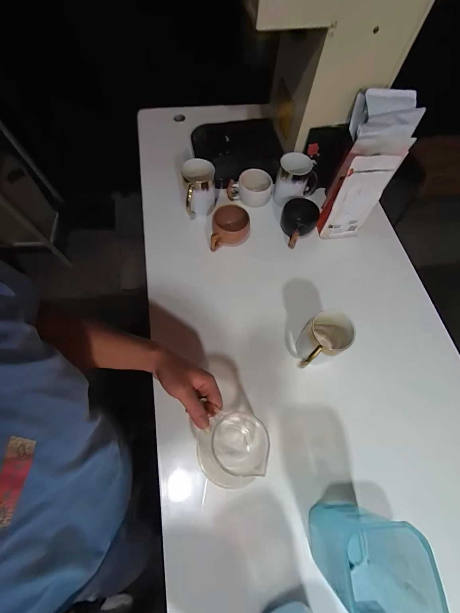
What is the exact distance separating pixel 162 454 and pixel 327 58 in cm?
74.0

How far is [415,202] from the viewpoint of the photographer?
1705 millimetres

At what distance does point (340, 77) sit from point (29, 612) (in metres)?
0.81

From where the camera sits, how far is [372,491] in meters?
0.45

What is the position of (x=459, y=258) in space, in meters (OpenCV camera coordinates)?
(1.609, -0.334, 1.946)

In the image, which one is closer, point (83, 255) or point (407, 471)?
point (407, 471)

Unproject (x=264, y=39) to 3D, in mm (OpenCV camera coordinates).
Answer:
(57, -437, 454)

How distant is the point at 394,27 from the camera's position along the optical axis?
0.48 m

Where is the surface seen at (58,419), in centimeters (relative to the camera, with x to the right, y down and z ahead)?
(-15.2, 10.0, 24.6)

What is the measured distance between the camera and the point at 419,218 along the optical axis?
1.78m

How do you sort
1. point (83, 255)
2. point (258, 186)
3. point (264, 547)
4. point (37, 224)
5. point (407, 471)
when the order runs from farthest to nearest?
point (83, 255) → point (37, 224) → point (258, 186) → point (407, 471) → point (264, 547)

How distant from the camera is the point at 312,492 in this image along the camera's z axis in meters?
0.44

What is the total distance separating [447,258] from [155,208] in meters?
2.07

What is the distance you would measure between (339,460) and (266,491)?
12.8 cm

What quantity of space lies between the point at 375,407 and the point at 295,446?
195mm

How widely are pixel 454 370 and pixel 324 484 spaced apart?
1.048 ft

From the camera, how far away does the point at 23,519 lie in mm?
202

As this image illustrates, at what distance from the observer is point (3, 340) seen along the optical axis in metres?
0.21

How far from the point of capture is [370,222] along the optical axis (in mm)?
625

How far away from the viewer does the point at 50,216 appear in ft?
4.78

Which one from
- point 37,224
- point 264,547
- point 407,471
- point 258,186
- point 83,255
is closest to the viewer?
point 264,547

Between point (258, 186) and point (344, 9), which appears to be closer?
point (344, 9)

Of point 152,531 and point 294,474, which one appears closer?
point 294,474
